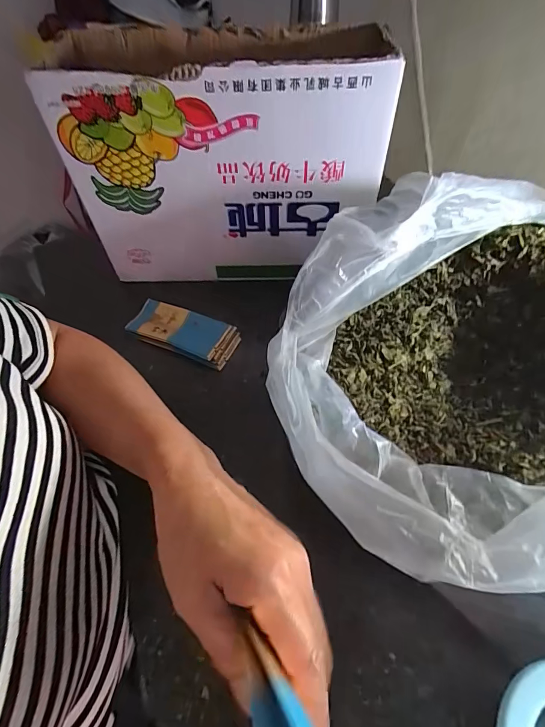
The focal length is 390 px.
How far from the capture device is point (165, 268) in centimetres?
54.4

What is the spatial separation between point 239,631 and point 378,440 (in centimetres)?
13.4

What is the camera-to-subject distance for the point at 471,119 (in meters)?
0.538

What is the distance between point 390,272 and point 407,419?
0.447 ft

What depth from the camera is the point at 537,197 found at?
0.369 metres

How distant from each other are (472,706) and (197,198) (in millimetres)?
534

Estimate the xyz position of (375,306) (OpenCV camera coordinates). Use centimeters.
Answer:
(9.8, -5.5, 37.2)

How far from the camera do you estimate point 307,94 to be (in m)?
0.382

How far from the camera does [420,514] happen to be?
0.708ft

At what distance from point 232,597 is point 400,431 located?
17.2cm

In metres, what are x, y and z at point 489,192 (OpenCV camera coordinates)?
(0.190, -0.149, 0.340)

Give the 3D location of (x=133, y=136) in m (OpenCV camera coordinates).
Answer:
(-0.143, -0.235, 0.402)

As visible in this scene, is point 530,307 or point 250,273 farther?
point 250,273

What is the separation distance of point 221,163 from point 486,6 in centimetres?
26.4

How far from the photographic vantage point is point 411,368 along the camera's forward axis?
35.2cm

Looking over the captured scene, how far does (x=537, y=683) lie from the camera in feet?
0.717

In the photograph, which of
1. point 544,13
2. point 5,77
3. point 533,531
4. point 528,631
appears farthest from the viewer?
point 5,77

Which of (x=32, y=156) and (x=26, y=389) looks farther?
(x=32, y=156)

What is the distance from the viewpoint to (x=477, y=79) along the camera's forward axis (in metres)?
0.464

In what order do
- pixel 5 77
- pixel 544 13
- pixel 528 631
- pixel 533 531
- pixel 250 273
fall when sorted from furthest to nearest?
pixel 5 77 > pixel 250 273 > pixel 544 13 > pixel 528 631 > pixel 533 531

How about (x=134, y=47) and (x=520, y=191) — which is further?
(x=134, y=47)

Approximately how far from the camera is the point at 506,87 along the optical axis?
0.450 meters

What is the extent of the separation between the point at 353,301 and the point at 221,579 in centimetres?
25.0
